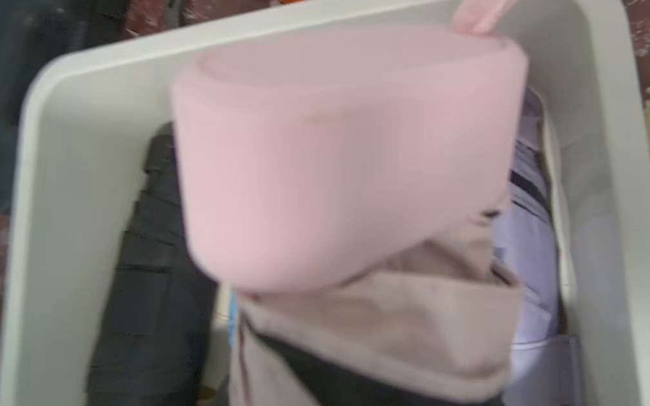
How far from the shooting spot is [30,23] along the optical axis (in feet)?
1.25

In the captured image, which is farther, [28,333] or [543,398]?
[28,333]

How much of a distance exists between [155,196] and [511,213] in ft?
0.70

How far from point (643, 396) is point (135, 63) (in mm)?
242

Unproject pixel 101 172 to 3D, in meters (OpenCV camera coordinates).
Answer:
(-0.138, -0.020, 0.279)

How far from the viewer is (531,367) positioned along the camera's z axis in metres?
0.22

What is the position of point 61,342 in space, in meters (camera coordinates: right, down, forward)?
(-0.143, 0.068, 0.261)

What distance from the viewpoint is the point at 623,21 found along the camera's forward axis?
13.4cm

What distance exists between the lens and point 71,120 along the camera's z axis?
0.26m

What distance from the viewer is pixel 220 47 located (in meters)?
0.20

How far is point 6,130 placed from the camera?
0.38 metres

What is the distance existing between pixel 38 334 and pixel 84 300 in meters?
0.03

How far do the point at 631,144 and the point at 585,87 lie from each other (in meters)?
0.03

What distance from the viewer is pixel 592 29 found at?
0.451ft

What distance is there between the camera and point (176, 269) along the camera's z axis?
0.886 ft

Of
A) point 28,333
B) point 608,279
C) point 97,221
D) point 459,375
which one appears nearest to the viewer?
point 459,375

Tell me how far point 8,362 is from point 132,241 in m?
0.08

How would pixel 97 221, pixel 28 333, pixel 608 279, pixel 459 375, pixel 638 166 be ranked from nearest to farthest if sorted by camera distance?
1. pixel 459 375
2. pixel 638 166
3. pixel 608 279
4. pixel 28 333
5. pixel 97 221

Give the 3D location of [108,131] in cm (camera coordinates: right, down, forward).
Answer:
(-13.5, -4.4, 28.0)

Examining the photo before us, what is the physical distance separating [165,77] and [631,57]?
215 mm

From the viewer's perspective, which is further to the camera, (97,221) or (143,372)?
(97,221)

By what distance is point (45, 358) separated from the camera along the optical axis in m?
0.25

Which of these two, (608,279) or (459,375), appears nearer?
(459,375)
